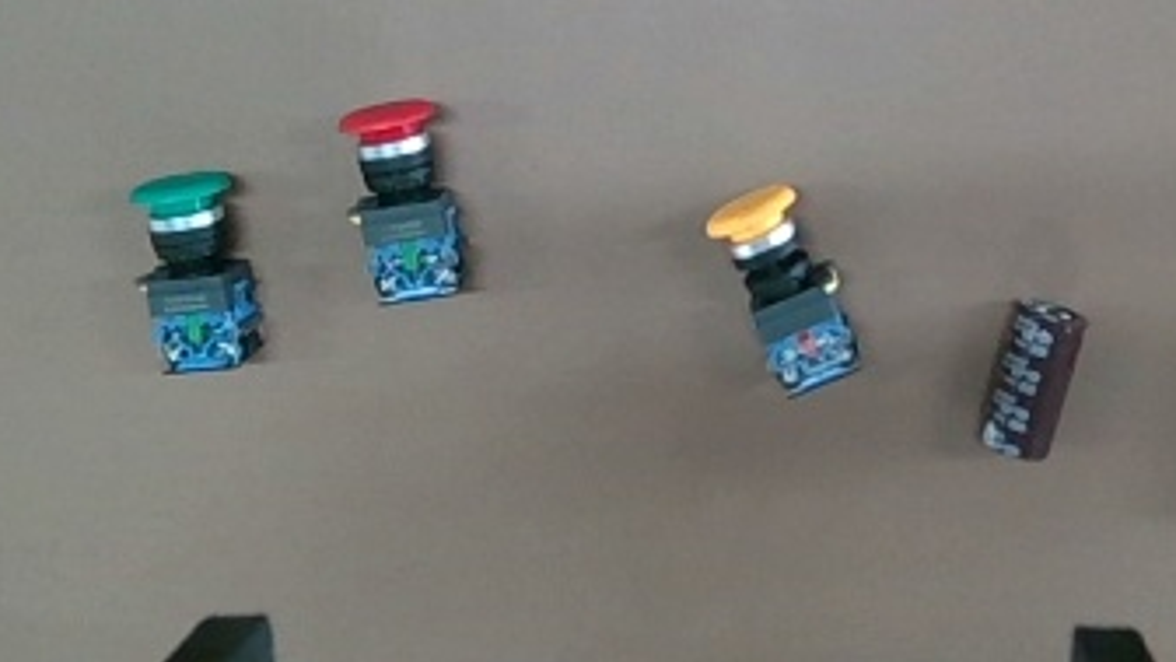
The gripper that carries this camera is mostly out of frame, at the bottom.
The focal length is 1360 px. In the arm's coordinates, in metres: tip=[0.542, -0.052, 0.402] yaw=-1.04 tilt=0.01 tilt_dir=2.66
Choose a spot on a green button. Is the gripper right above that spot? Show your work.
Green button: pixel (183, 243)
Where the gripper would land: (748, 199)
Offset right in the image: about -0.228 m
Offset up in the image: about -0.015 m
Image right, in the arm's axes = (cos(yaw), sin(yaw)) = (cos(-1.04), sin(-1.04)) = (0.506, -0.862)
Image up, in the arm's axes = (-sin(yaw), cos(yaw)) = (0.862, 0.506)
Move = offset right * image right + offset up * image up = -0.228 * (0.506, -0.862) + (-0.015) * (0.862, 0.506) = (-0.128, 0.189) m
New position = tip + move = (0.542, -0.052) + (-0.128, 0.189) = (0.414, 0.137) m
Length of the move = sqrt((-0.128)^2 + 0.189^2) = 0.228 m
Lined up (within 0.02 m)? 0.228 >= 0.02, so no
